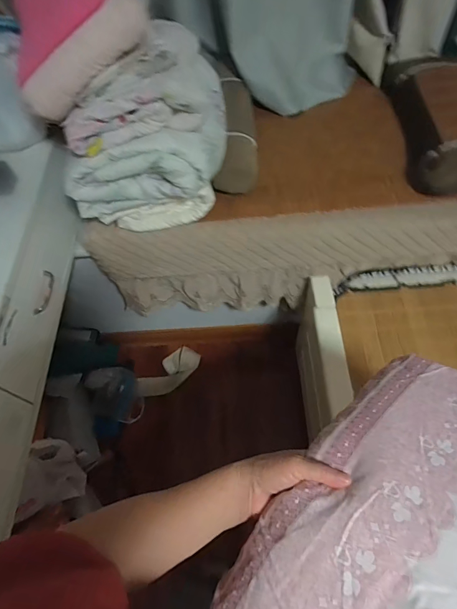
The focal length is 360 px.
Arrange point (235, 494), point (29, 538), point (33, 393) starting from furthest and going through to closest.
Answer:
1. point (33, 393)
2. point (235, 494)
3. point (29, 538)

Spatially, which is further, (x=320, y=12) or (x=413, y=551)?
(x=320, y=12)

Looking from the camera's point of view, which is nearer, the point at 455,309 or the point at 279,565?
the point at 279,565

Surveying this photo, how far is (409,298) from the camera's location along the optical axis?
0.990 m

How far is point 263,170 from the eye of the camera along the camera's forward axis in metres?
0.928

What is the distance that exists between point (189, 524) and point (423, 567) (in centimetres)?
21.8

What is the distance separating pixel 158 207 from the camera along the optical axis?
0.818 meters

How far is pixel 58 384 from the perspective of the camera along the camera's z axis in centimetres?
117.4

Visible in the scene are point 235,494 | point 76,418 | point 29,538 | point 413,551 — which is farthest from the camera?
point 76,418

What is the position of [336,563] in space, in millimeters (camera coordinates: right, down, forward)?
(97, 233, 325)

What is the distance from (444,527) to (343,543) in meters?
0.094

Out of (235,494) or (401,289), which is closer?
(235,494)

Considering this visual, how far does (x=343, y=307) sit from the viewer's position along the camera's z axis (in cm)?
100.9

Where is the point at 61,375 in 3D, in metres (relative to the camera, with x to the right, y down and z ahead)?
(-0.546, 0.231, 1.179)

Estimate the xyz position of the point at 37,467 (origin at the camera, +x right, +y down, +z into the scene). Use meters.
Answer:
(-0.510, 0.435, 0.965)

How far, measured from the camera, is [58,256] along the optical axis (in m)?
0.815

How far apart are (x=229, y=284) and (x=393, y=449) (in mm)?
718

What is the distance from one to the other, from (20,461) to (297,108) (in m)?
1.056

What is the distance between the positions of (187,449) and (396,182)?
1121 millimetres

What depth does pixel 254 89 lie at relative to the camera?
965 millimetres

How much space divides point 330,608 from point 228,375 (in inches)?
41.29

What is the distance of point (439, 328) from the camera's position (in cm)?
95.3

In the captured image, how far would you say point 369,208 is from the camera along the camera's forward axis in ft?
2.678
